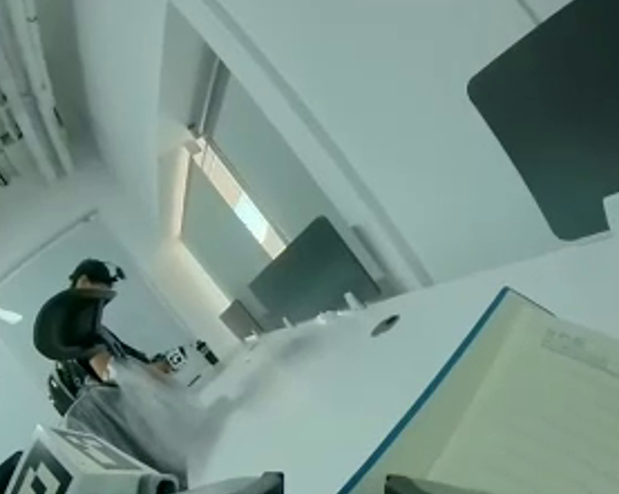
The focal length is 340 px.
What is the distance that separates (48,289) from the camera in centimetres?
233.5

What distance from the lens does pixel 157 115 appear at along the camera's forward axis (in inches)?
52.28

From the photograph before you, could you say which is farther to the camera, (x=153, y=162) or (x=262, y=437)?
(x=153, y=162)

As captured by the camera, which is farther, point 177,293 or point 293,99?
point 177,293

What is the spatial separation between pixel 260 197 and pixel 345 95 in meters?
0.890

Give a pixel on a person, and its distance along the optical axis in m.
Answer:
(81, 325), 0.761 m

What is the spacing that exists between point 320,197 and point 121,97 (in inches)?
46.62

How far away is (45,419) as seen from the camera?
2004 mm

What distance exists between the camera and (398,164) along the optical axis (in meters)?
0.668

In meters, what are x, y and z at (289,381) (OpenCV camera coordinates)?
(-0.050, 0.310, 0.738)

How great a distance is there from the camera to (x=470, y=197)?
1.911 ft

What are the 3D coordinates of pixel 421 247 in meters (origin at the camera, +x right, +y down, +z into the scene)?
(0.250, -0.004, 0.735)

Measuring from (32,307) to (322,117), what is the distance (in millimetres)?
2781

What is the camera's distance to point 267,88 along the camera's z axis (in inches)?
31.18

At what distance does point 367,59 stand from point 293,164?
0.631m

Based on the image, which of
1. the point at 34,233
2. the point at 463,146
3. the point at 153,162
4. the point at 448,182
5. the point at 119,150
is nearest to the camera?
the point at 463,146

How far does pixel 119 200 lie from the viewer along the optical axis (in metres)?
2.689

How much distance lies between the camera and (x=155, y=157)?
162.9 cm
